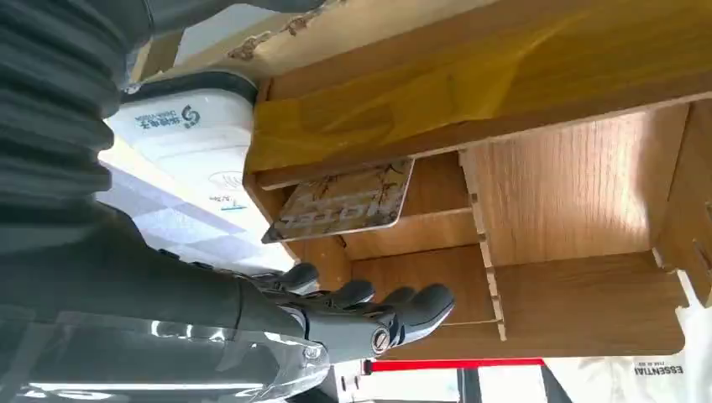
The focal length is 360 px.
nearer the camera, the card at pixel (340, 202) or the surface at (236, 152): The card at pixel (340, 202)
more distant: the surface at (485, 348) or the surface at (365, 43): The surface at (485, 348)
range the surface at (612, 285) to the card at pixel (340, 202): 8 in
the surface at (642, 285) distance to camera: 9 in
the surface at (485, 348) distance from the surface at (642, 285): 4 in
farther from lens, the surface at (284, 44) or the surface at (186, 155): The surface at (186, 155)
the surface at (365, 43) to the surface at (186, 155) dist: 5 in
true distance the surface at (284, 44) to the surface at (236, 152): 3 in
